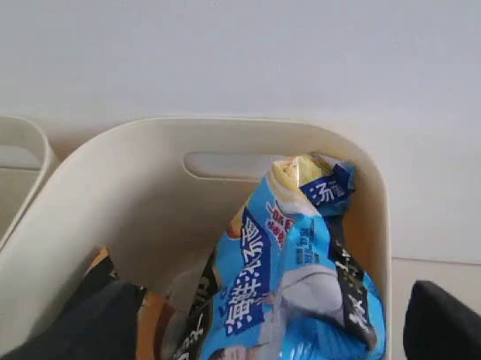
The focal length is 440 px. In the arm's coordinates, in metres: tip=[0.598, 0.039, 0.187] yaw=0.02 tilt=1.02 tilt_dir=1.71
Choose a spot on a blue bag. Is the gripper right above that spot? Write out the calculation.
Blue bag: at (285, 337)
Going straight down, the gripper lands at: (292, 358)
Gap right in the image ≈ -0.003 m
Gap up in the image ≈ 0.008 m
Image right, in the arm's axes = (cos(yaw), sin(yaw)) = (cos(0.02), sin(0.02)) = (1.000, 0.020)
Image up, in the arm's axes = (-sin(yaw), cos(yaw)) = (-0.020, 1.000)
Move = gap right × image right + gap up × image up = -0.003 × (1.000, 0.020) + 0.008 × (-0.020, 1.000) = (-0.003, 0.008) m
Goal = tip + move = (0.598, 0.039) + (-0.003, 0.008) = (0.595, 0.047) m
Distance to move = √((-0.003)² + 0.008²) = 0.009 m
Lined up (within 0.02 m)? 0.009 < 0.02, so yes
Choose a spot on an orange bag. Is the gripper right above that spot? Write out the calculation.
Orange bag: at (150, 356)
Going straight down, the gripper lands at: (292, 358)
Gap right in the image ≈ -0.085 m
Gap up in the image ≈ 0.026 m
Image right, in the arm's axes = (cos(yaw), sin(yaw)) = (cos(0.02), sin(0.02)) = (1.000, 0.020)
Image up, in the arm's axes = (-sin(yaw), cos(yaw)) = (-0.020, 1.000)
Move = gap right × image right + gap up × image up = -0.085 × (1.000, 0.020) + 0.026 × (-0.020, 1.000) = (-0.086, 0.024) m
Goal = tip + move = (0.598, 0.039) + (-0.086, 0.024) = (0.512, 0.063) m
Distance to move = √((-0.086)² + 0.024²) = 0.089 m
Lined up (within 0.02 m)? 0.089 ≥ 0.02, so no
